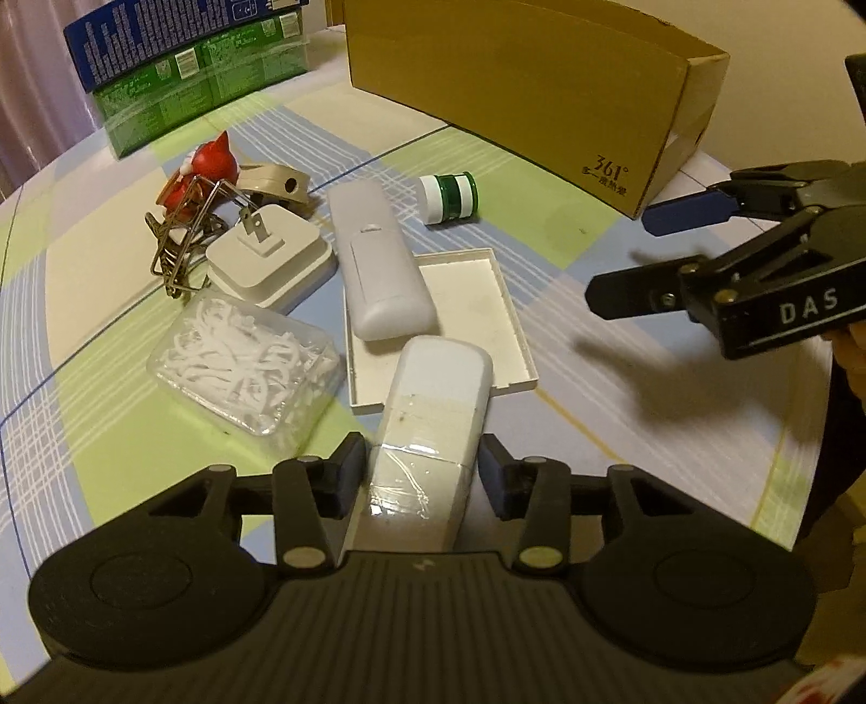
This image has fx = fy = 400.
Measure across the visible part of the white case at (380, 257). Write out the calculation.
Physical size ~ 3.7 cm
Edges: (340, 266), (411, 252)
Size in pixels = sqrt((411 - 340)**2 + (266 - 252)**2) = 72 px
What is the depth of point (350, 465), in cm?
12.5
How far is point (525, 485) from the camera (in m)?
0.101
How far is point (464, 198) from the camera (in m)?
0.236
